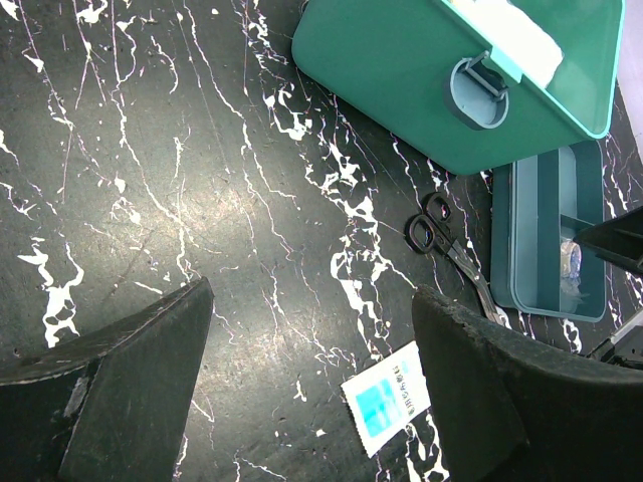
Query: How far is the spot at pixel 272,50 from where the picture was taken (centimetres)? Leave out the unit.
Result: 30
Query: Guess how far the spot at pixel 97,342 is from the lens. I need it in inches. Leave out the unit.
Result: 3
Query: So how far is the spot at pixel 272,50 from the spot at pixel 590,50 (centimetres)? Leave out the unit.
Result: 26
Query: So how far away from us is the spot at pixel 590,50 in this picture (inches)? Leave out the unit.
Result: 12
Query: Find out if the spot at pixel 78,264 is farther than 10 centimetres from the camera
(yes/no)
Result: yes
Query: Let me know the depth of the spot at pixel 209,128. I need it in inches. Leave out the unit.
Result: 11
